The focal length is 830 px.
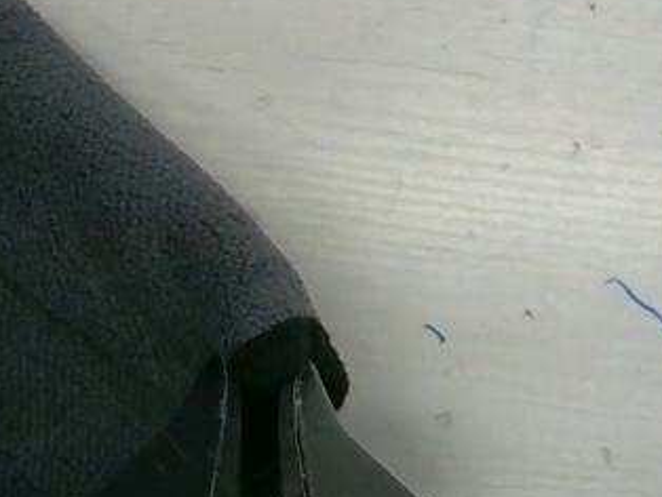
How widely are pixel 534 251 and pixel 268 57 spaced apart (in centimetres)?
7.0

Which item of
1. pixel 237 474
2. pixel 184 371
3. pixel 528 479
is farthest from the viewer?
pixel 528 479

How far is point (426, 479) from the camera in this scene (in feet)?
0.56

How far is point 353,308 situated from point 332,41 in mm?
58

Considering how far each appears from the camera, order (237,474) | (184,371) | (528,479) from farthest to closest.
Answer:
(528,479) → (184,371) → (237,474)

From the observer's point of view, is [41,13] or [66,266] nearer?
[66,266]

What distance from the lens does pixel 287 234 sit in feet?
0.58

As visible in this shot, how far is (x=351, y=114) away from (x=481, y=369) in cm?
6.0

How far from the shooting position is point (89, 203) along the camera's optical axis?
0.14 meters

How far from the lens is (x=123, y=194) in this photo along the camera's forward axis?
143 mm

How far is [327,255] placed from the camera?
176mm

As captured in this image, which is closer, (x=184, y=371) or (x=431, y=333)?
(x=184, y=371)

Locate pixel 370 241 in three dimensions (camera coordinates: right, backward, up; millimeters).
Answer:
(8, -176, 1)

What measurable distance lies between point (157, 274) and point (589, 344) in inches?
3.54

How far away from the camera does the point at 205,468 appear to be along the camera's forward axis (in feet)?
0.30

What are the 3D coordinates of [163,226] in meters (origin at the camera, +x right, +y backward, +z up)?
(-0.029, -0.140, 0.004)

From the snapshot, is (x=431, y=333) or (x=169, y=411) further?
(x=431, y=333)

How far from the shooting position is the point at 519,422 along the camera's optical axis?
0.17 meters

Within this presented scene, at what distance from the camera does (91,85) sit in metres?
0.15

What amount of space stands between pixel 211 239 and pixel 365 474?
0.193 feet

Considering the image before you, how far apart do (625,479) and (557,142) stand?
0.231ft

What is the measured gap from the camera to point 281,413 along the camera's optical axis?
0.12 metres

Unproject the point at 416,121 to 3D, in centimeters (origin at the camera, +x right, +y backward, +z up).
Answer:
(1.8, -17.9, 2.7)
